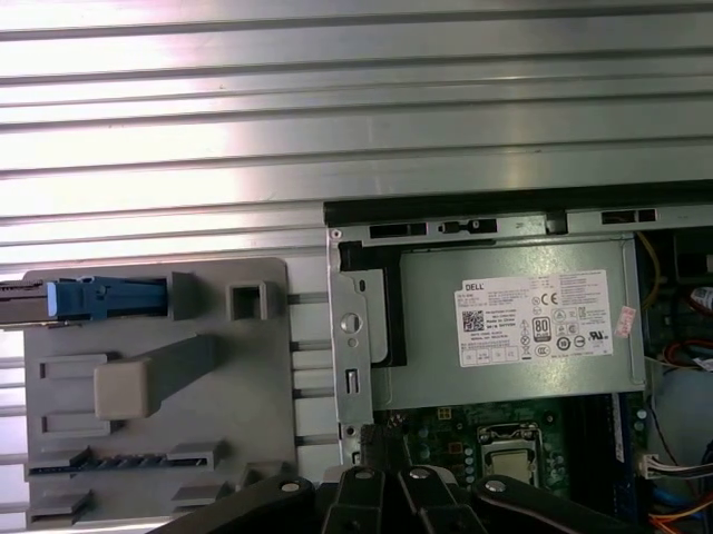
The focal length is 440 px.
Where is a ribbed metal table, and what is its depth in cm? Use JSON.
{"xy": [335, 111], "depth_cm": 37.8}
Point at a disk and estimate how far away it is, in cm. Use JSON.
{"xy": [101, 298], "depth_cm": 24.4}
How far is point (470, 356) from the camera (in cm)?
21.6
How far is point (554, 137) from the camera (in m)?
0.382
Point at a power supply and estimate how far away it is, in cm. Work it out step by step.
Position in the image: (501, 335)
Edges: (404, 327), (621, 310)
Size in the image = sqrt((621 - 404)^2 + (327 - 310)^2) = 218 px
True size ≈ 10.9 cm
Depth = focal length * true size / size in the image = 440 * 10.9 / 218 = 22.0 cm
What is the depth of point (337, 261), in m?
0.204
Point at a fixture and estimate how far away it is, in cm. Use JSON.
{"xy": [257, 402], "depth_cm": 36.4}
